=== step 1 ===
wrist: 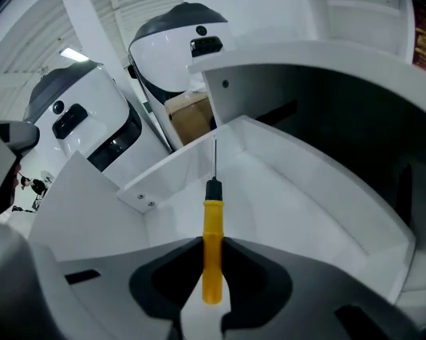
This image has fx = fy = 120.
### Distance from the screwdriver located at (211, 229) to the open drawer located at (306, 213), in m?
Approx. 0.142 m.

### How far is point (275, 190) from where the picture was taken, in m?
Approx. 0.179 m.

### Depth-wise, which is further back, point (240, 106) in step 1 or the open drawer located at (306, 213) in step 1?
Point (240, 106) in step 1.

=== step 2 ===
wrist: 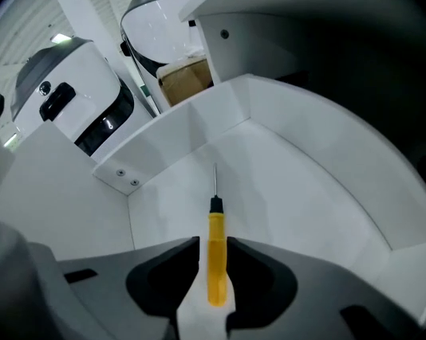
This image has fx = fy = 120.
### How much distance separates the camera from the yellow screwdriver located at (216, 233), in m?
Approx. 0.100 m.

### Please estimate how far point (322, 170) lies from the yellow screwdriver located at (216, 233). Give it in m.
Approx. 0.146 m.

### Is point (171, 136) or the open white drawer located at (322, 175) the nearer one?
The open white drawer located at (322, 175).

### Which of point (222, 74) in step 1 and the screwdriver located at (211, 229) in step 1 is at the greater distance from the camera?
Point (222, 74) in step 1.

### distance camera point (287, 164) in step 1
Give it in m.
Approx. 0.173 m.

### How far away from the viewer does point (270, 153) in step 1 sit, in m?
Approx. 0.197 m.

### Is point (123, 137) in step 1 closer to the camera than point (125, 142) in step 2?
No.

